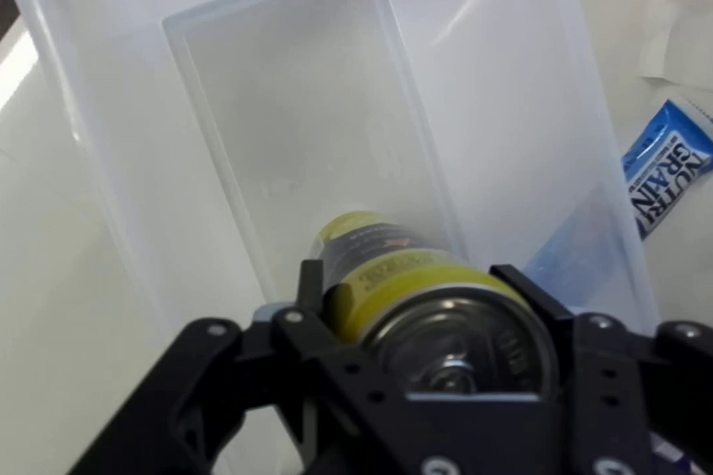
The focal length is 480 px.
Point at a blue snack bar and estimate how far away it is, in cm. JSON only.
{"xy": [684, 146], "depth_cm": 27.3}
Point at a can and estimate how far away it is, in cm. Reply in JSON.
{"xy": [452, 332], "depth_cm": 12.8}
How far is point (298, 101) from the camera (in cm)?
27.2
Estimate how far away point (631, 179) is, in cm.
27.4
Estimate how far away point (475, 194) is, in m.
0.28
